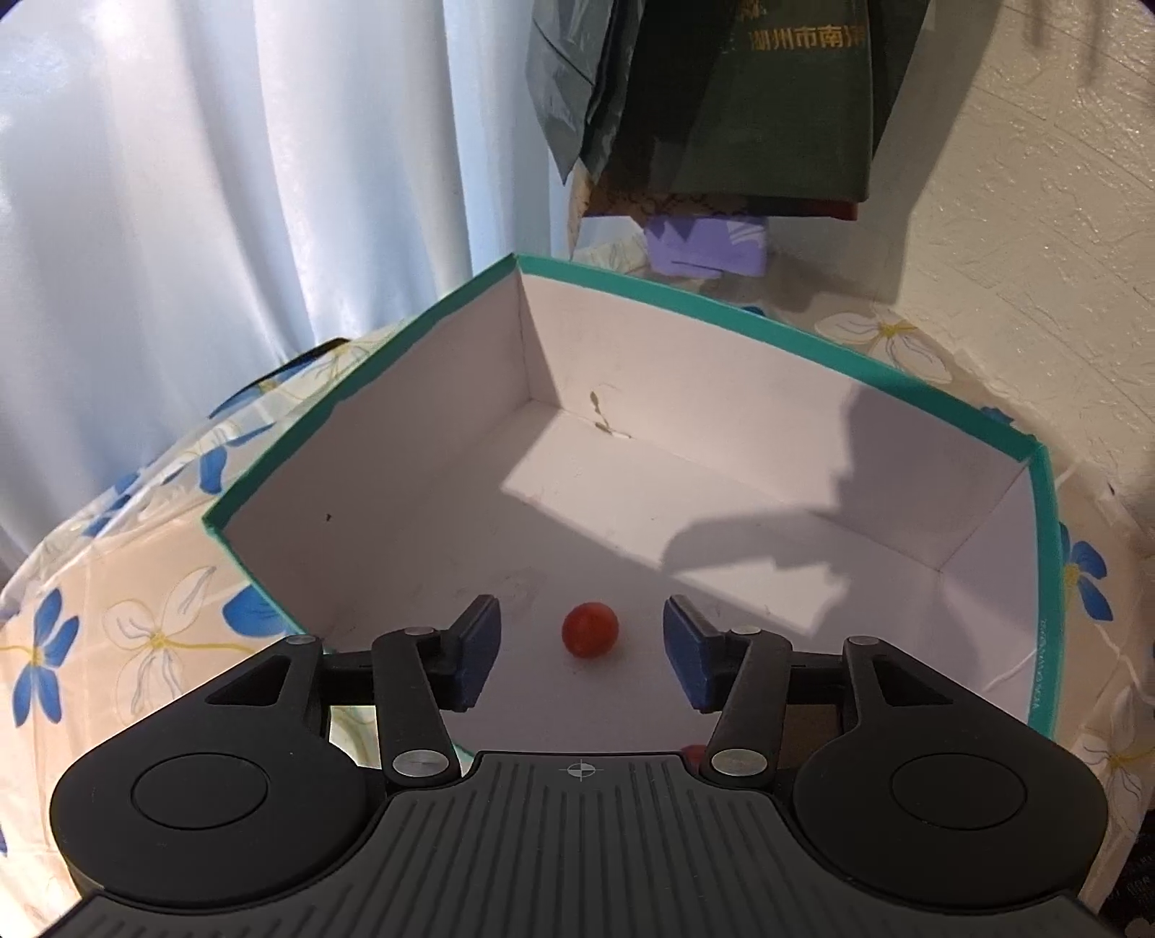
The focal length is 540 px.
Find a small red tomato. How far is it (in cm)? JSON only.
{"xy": [591, 623], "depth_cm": 23.4}
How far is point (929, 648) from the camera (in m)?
0.228
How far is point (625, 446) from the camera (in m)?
0.322
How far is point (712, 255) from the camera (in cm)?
31.5
